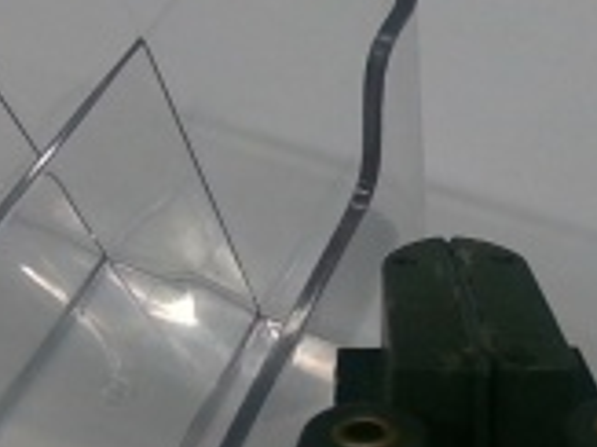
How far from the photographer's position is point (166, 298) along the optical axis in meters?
0.185

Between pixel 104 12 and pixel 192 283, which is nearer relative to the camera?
pixel 192 283

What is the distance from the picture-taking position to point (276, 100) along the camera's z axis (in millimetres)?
217

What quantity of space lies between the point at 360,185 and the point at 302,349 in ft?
0.153

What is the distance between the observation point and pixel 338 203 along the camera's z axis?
194 millimetres

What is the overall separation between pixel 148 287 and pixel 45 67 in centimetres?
8.2

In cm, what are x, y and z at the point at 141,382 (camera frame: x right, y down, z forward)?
(-3.3, 3.5, 17.4)

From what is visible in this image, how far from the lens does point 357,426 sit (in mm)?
73

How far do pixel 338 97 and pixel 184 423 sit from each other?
0.096 metres

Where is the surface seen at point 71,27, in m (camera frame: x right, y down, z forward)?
(-0.065, -0.057, 0.242)

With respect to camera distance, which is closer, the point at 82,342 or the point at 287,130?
the point at 82,342

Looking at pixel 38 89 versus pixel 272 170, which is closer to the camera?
pixel 272 170

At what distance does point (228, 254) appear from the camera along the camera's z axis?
0.190m

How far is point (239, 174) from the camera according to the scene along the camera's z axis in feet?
0.669

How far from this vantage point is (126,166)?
210 mm

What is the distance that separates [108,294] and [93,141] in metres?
0.048

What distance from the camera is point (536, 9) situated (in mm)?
224

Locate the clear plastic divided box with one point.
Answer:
(56, 188)
